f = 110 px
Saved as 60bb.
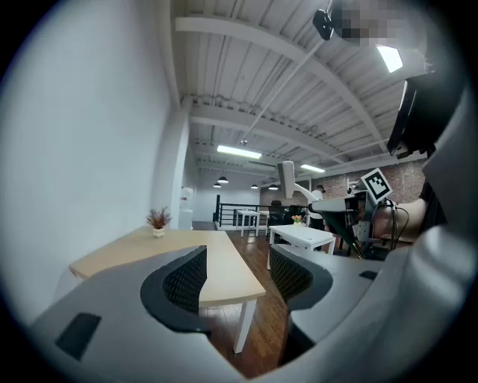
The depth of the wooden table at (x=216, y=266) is 0.6 metres.
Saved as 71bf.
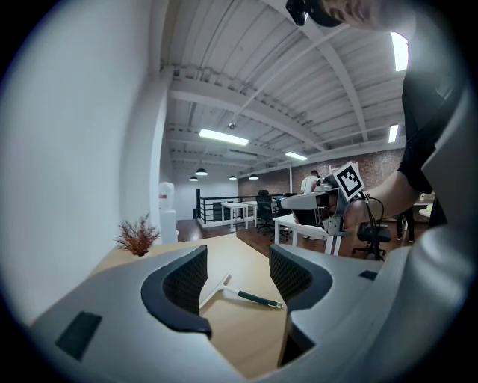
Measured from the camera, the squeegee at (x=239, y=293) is 0.3 metres away.
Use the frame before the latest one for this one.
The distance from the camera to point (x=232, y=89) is 1.5 metres.
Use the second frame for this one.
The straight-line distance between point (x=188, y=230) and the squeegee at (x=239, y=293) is 3.5 metres.
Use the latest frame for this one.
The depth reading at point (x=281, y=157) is 5.1 metres.
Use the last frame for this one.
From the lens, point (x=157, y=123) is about 1.0 metres away.
